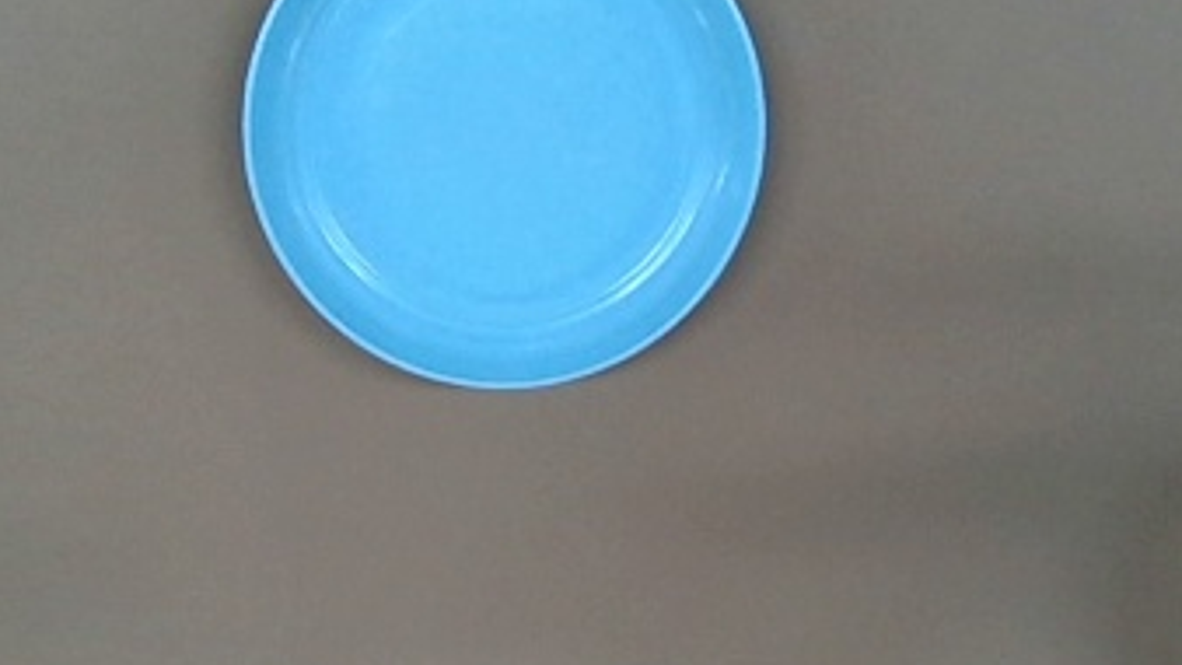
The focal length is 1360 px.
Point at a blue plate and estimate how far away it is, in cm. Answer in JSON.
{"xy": [508, 120], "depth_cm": 53.0}
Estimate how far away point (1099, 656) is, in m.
0.60
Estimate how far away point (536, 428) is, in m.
0.57
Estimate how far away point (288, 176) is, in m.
0.53
